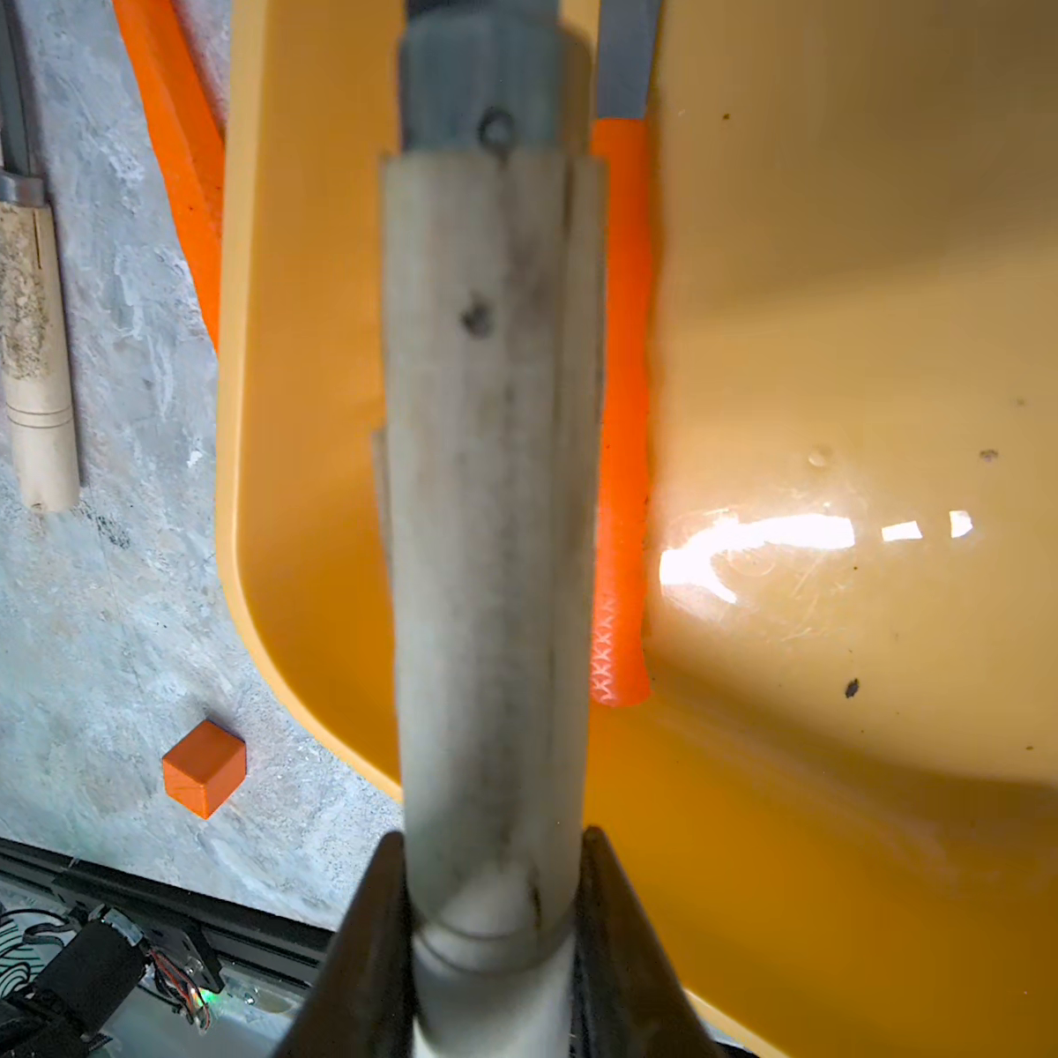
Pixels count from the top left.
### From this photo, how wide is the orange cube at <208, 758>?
3.9 centimeters

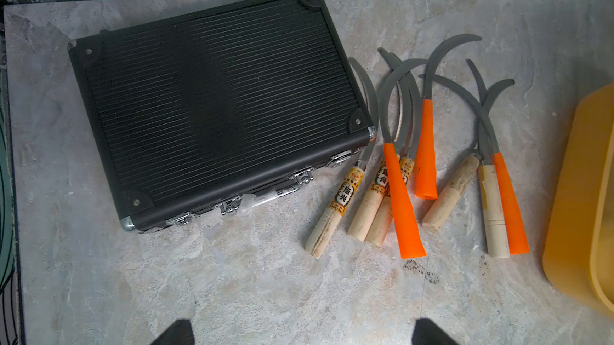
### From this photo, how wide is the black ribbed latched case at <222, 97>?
29.0 centimeters

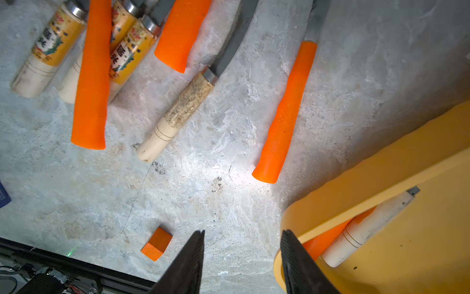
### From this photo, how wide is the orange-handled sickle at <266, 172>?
2.1 centimeters

